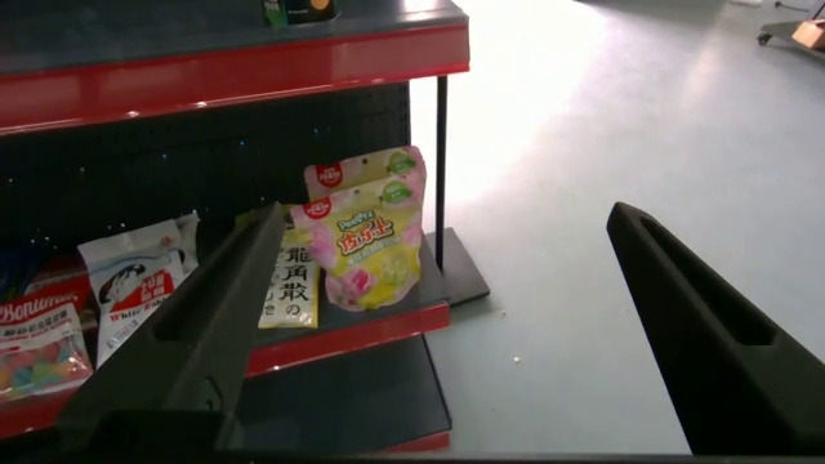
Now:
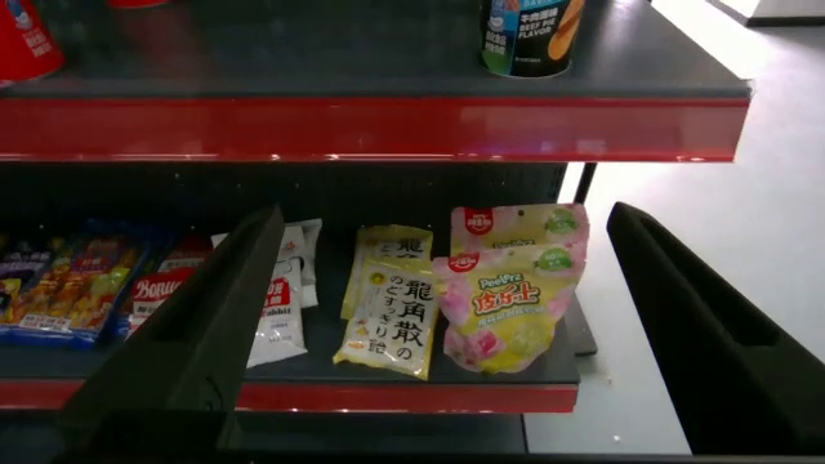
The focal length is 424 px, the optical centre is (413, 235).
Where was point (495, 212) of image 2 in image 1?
[342, 164]
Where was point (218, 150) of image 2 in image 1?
[36, 118]
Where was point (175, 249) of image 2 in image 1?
[41, 271]
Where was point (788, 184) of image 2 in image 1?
[620, 125]
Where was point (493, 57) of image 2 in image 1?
[272, 13]
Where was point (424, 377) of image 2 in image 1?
[314, 325]
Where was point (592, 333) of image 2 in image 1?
[482, 277]
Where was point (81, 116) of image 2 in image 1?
out of view
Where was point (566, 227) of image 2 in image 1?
[405, 166]
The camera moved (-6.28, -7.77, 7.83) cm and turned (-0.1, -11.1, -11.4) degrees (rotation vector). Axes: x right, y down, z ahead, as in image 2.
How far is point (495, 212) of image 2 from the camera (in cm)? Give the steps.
Match in image 1: (342, 164)
Lens distortion: small
Without the rotation = (342, 164) rotated by (0.1, 11.1, 11.4) degrees = (440, 160)
Disparity in x = 440 - 495 = -55 px
Pixels from centre = 440 - 413 = 27 px
Depth = (focal length × move right - pixels from centre × move ahead) / disparity = (424 × (-6.28) - 27 × 7.83) / (-55) = (-2662.72 - 211.41) / (-55) = -2874.13 / (-55) = 52.3 cm
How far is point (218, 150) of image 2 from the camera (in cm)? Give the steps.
Match in image 1: (36, 118)
Lens distortion: small
Without the rotation = (36, 118) rotated by (0.1, 11.1, 11.4) degrees = (187, 77)
Disparity in y = 77 - 150 = -73 px
Pixels from centre = 77 - 235 = -158 px
Depth = (focal length × move down - pixels from centre × move ahead) / disparity = (424 × (-7.77) - (-158) × 7.83) / (-73) = (-3294.48 - (-1237.14)) / (-73) = -2057.34 / (-73) = 28.2 cm
